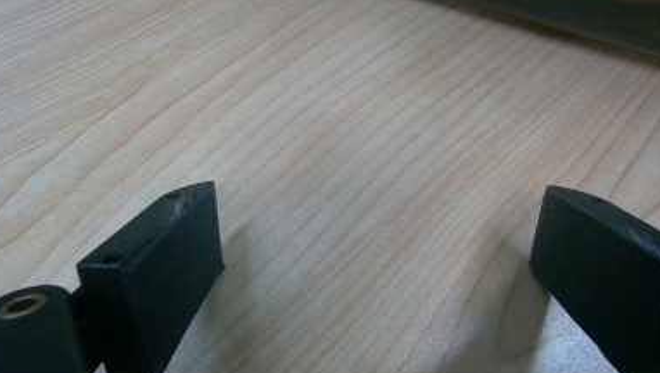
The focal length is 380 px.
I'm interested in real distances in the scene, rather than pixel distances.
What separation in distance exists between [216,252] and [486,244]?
7.2cm

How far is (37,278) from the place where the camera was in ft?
0.328

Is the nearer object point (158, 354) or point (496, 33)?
point (158, 354)

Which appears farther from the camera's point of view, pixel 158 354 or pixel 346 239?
pixel 346 239

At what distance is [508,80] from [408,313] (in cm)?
8.8

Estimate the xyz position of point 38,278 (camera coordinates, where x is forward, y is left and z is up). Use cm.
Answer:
(10.0, 7.6, -2.4)

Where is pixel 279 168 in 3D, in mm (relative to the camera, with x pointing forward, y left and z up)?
(114, 15, 5)

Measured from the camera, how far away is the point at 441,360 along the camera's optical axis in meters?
0.088

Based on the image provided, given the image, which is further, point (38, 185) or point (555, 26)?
point (555, 26)

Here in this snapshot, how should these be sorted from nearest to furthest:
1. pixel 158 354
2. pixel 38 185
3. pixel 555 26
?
pixel 158 354 < pixel 38 185 < pixel 555 26

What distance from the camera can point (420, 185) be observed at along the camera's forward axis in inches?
4.32

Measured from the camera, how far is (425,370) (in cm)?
8.7

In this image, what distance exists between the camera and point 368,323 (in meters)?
0.093

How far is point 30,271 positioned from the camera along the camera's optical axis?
0.101 meters

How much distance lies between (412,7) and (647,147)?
0.309 feet

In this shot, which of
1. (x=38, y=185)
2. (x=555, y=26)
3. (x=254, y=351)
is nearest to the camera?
(x=254, y=351)

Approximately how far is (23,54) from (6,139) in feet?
0.123

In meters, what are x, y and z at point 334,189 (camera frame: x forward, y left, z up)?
(0.110, -0.001, -0.001)

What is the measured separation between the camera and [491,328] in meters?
0.091

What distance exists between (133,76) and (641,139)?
0.556 ft

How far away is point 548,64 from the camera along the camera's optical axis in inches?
5.14

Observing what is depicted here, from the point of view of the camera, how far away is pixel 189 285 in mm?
76

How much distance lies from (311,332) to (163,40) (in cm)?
11.6
